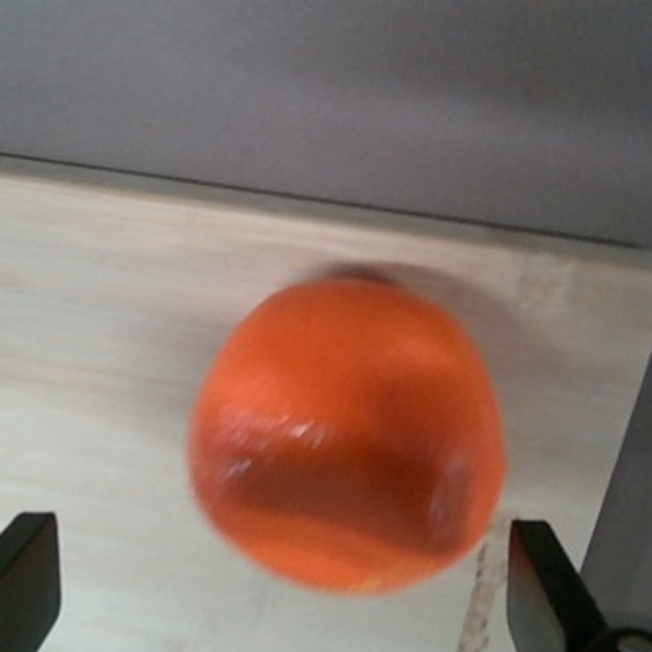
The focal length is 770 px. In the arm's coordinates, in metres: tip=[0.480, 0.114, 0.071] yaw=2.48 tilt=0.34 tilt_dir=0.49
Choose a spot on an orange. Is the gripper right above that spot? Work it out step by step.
Orange: pixel (347, 452)
Where the gripper would land: (288, 548)
Error right in the image ≈ 0.013 m
Error up in the image ≈ 0.027 m
Image right, in the arm's axes = (cos(yaw), sin(yaw)) = (cos(2.48), sin(2.48)) = (-0.789, 0.614)
Image up, in the arm's axes = (-sin(yaw), cos(yaw)) = (-0.614, -0.789)
Move = error right * image right + error up * image up = 0.013 * (-0.789, 0.614) + 0.027 * (-0.614, -0.789) = (-0.027, -0.013) m
New position = tip + move = (0.480, 0.114) + (-0.027, -0.013) = (0.453, 0.101) m
Distance to move = sqrt((-0.027)^2 + (-0.013)^2) = 0.030 m
Lined up (within 0.02 m)? 0.030 >= 0.02, so no
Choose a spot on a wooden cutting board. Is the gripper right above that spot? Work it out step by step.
Wooden cutting board: pixel (0, 333)
Where the gripper would land: (288, 548)
Error right in the image ≈ -0.097 m
Error up in the image ≈ 0.019 m
Image right, in the arm's axes = (cos(yaw), sin(yaw)) = (cos(2.48), sin(2.48)) = (-0.789, 0.614)
Image up, in the arm's axes = (-sin(yaw), cos(yaw)) = (-0.614, -0.789)
Move = error right * image right + error up * image up = -0.097 * (-0.789, 0.614) + 0.019 * (-0.614, -0.789) = (0.065, -0.075) m
New position = tip + move = (0.480, 0.114) + (0.065, -0.075) = (0.545, 0.039) m
Distance to move = sqrt(0.065^2 + (-0.075)^2) = 0.099 m
Lined up (within 0.02 m)? 0.099 >= 0.02, so no
